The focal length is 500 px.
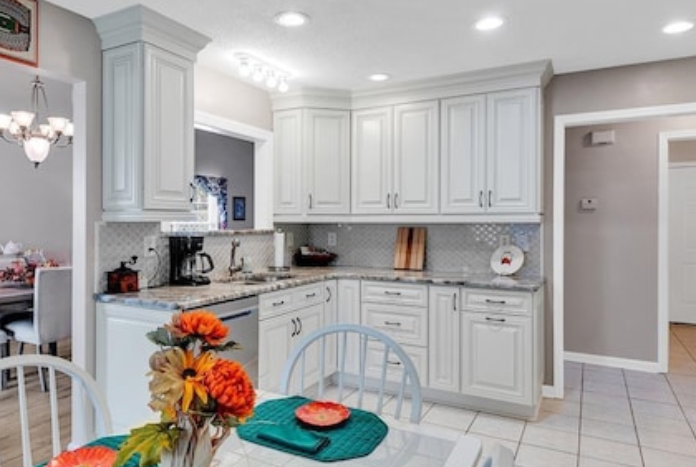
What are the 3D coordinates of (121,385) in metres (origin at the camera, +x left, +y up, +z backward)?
(1.26, -0.84, -2.68)

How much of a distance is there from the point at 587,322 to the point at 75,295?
4466 mm

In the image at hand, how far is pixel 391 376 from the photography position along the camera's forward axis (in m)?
3.95

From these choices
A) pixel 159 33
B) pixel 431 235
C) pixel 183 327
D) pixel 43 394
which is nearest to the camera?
pixel 183 327

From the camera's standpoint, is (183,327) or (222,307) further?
(222,307)

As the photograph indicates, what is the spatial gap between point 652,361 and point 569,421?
1.74 metres

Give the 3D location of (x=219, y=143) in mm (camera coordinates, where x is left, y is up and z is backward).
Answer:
(1741, 1216, -6581)

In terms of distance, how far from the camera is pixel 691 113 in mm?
3611

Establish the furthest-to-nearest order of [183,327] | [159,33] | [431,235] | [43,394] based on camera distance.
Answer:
[431,235] → [43,394] → [159,33] → [183,327]

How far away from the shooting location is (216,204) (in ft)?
21.0

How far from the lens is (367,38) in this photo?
3090 mm

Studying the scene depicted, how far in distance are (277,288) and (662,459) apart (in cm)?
243

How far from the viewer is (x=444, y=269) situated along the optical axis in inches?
172

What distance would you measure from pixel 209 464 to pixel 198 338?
0.26 meters

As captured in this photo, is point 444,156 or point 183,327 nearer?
point 183,327

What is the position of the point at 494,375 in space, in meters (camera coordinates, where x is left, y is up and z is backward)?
(-1.00, -0.98, -3.59)

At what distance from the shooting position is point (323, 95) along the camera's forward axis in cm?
427

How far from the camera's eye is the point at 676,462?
9.80 feet

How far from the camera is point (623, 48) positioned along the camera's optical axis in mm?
3382

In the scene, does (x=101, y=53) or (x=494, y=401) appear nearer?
(x=101, y=53)

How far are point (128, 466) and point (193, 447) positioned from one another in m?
0.36

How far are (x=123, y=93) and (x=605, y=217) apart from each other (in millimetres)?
4339

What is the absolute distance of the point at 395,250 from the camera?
4508 millimetres
